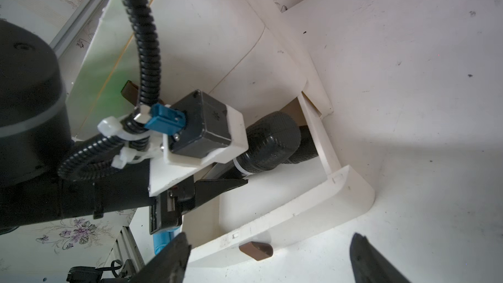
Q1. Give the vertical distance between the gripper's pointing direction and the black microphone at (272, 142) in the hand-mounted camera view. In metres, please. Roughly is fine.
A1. 0.01 m up.

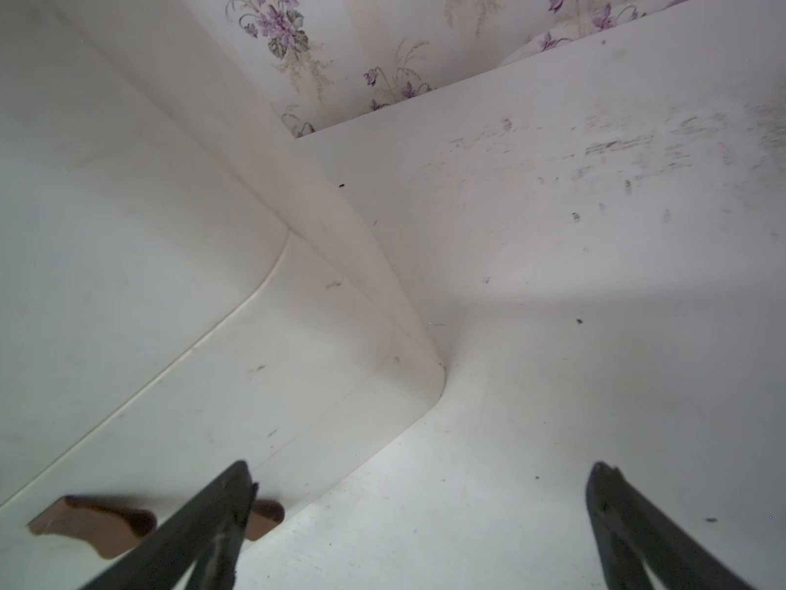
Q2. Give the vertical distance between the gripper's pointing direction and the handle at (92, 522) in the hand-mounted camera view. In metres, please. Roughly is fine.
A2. 0.05 m down.

